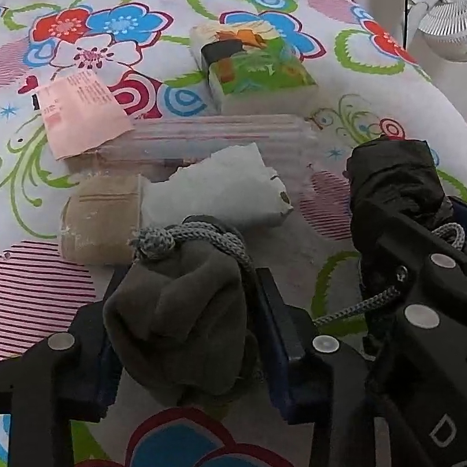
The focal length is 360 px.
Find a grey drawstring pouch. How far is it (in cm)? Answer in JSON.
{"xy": [180, 323], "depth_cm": 7.6}
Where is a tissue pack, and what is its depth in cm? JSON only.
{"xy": [256, 68], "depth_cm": 17.7}
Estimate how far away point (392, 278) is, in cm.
8.4
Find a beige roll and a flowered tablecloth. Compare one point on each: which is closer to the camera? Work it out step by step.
Beige roll: pixel (99, 219), depth ≈ 13.6 cm
Flowered tablecloth: pixel (82, 33), depth ≈ 25.1 cm
Depths: 13.6 < 25.1
Answer: beige roll
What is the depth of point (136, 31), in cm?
24.8
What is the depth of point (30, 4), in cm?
29.4
